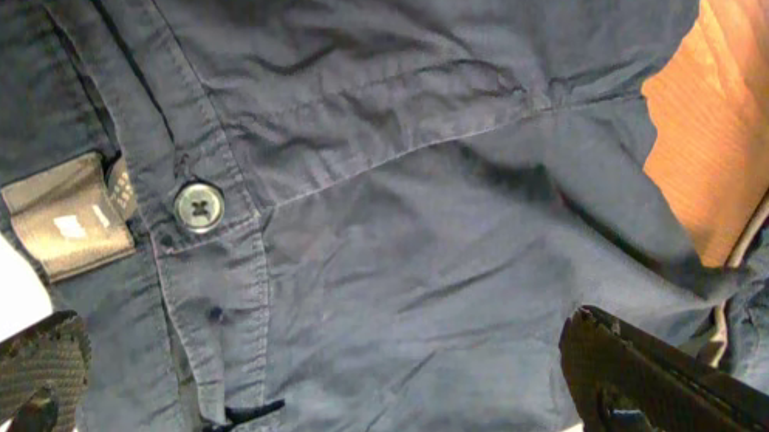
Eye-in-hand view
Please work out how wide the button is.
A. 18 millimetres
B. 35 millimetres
A
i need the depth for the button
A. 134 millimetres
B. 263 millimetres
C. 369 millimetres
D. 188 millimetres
D
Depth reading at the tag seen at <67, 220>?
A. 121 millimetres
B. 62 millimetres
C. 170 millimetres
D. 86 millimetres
C
